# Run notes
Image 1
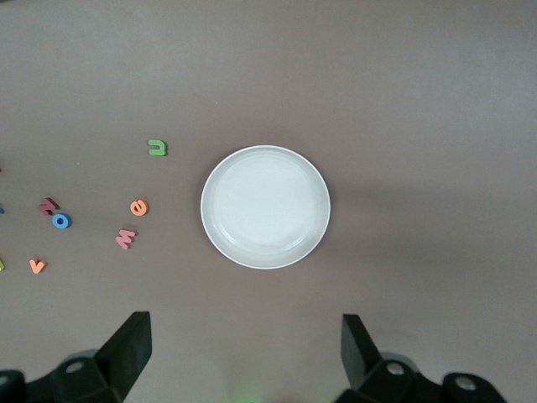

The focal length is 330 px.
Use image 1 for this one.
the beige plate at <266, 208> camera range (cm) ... 51.6
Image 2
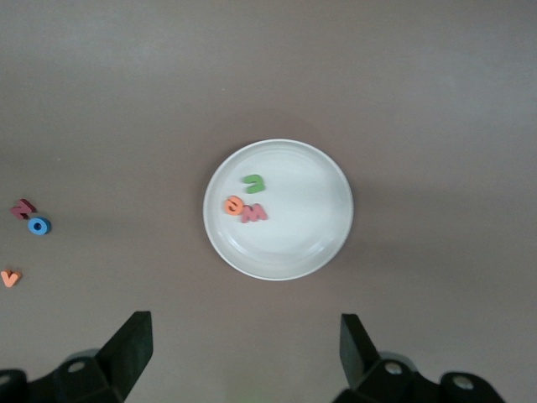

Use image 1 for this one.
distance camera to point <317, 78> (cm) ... 46.7
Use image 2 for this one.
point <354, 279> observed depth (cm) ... 49.3
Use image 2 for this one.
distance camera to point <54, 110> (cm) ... 41.3
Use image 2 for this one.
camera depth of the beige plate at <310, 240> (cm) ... 46.6
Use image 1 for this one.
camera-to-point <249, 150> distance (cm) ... 47.5
